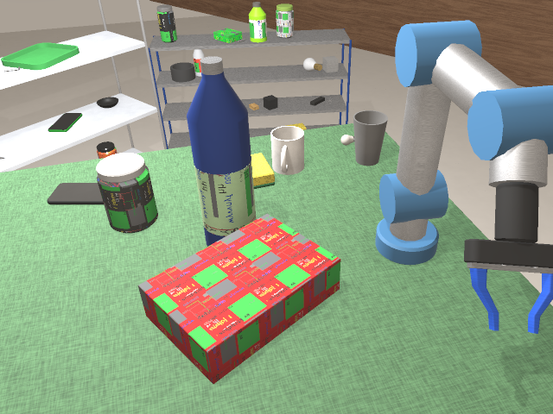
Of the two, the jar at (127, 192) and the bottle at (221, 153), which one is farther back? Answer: jar
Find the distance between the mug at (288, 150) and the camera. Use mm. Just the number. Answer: 995
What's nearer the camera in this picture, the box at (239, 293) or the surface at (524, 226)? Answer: surface at (524, 226)
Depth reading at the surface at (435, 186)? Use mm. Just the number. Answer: 734
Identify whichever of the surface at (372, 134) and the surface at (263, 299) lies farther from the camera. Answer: surface at (372, 134)
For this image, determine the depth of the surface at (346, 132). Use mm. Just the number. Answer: 1176
